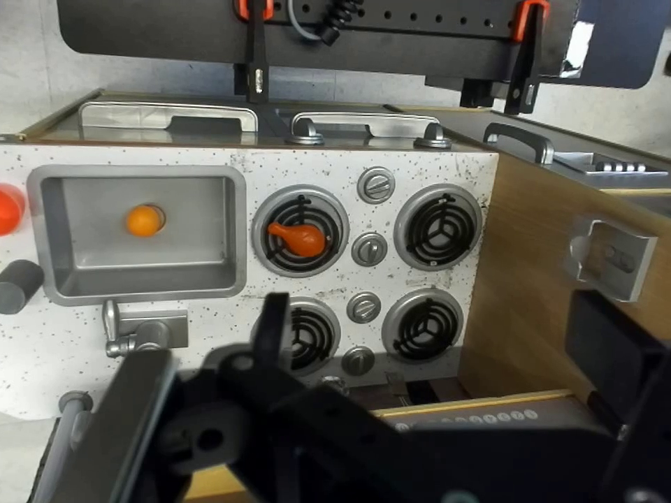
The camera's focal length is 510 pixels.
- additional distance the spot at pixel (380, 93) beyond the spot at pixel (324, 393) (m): 1.079
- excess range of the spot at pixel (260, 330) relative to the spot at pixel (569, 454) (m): 0.041
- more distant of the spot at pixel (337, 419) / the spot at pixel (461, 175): spot at pixel (461, 175)
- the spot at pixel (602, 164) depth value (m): 0.653
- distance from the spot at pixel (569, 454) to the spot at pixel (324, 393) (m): 0.044
